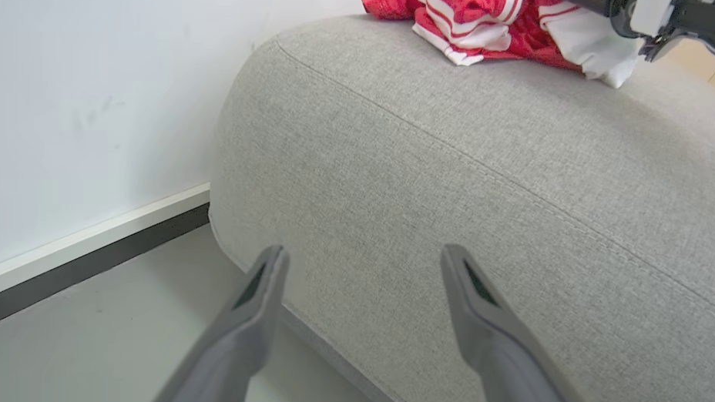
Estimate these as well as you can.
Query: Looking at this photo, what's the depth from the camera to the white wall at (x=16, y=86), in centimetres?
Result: 30.9 centimetres
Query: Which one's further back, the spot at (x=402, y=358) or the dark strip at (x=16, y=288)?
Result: the dark strip at (x=16, y=288)
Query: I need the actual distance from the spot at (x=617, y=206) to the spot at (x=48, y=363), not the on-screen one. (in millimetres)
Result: 529 millimetres
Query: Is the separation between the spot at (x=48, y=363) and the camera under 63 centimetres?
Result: yes
